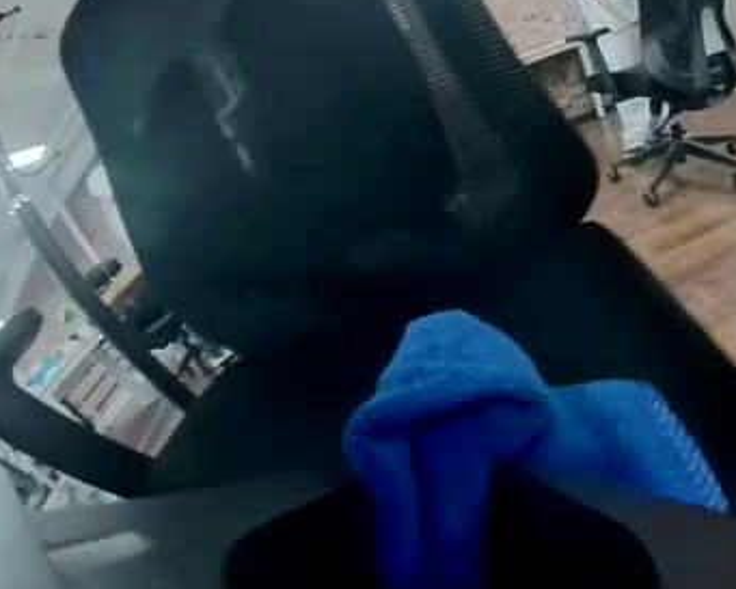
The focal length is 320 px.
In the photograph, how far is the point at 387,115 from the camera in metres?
0.23

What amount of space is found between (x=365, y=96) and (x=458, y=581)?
0.28 metres

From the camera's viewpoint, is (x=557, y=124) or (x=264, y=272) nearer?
(x=557, y=124)

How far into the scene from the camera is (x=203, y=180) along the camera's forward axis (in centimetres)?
29.4

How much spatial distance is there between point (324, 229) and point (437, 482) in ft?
0.82

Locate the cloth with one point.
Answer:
[467, 415]

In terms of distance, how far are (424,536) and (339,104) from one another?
0.880 feet

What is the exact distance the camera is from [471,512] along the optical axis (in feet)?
0.25

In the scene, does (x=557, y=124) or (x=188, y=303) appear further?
(x=188, y=303)

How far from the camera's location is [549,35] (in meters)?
1.78

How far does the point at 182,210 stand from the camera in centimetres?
31.6

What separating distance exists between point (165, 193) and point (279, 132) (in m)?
0.14

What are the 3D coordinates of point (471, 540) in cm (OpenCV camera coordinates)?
(2.5, 6.9, 7.5)

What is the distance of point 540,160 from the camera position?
218mm

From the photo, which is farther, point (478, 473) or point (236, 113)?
point (236, 113)

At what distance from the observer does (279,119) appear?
25.3cm

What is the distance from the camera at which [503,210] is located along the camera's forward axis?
250 mm

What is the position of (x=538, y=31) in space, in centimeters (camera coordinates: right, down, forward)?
(115.5, -198.8, 179.2)
